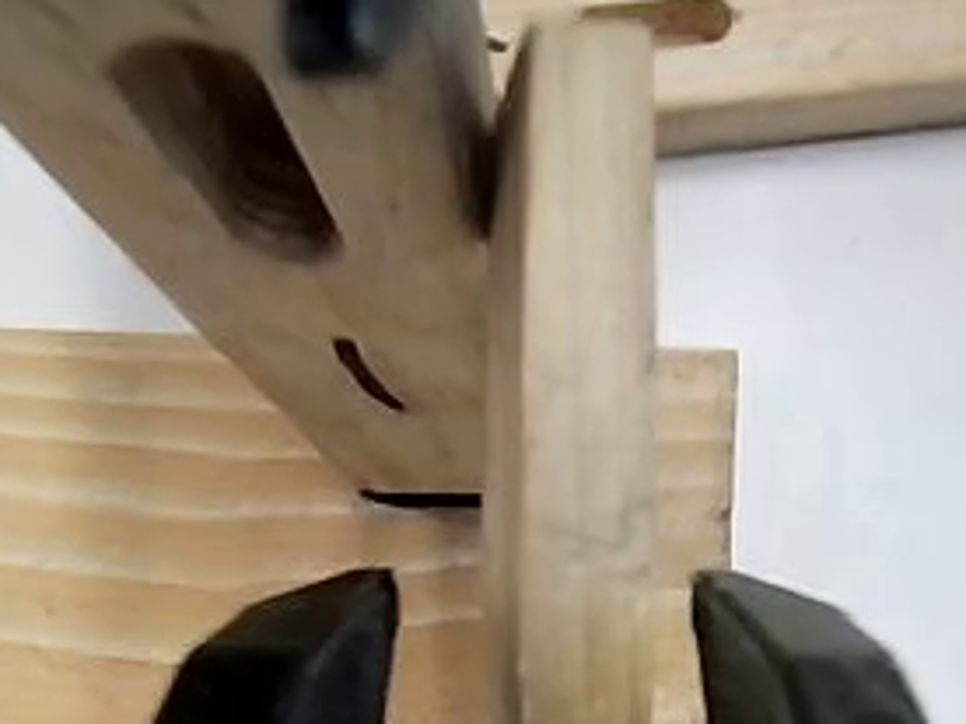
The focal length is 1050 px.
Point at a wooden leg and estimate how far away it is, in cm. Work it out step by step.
Pixel: (575, 278)
Edge pixels: (491, 638), (645, 638)
Size in the image = 645 - 491 = 154 px
True size ≈ 1.2 cm
Distance = focal length * true size / size in the image = 1050 * 1.2 / 154 = 8.2 cm
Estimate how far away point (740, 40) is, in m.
0.213
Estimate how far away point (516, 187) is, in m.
0.088
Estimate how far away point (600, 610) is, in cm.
8.2
